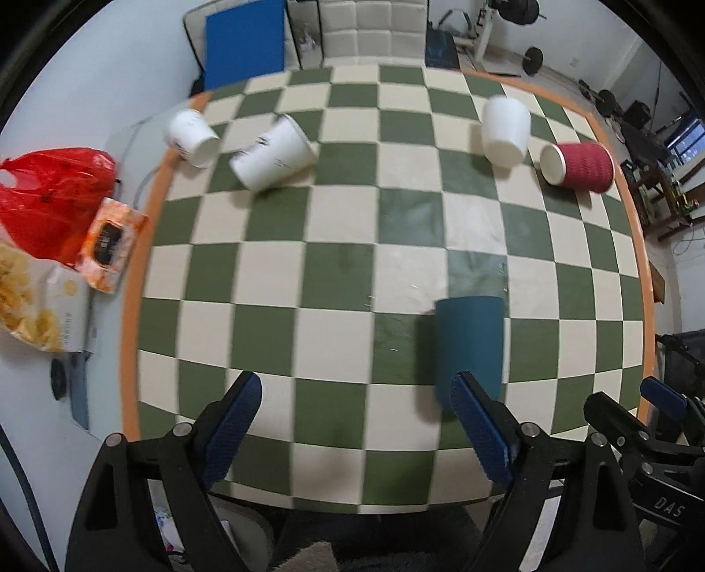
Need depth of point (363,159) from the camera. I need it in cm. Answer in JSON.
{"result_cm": 31.2}
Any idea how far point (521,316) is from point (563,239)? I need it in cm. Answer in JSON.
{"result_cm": 14.0}
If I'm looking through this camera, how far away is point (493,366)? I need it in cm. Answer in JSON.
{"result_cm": 20.6}
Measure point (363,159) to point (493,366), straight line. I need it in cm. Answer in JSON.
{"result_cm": 28.1}
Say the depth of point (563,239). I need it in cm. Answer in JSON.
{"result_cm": 28.3}
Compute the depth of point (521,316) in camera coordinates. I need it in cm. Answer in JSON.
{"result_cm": 27.0}
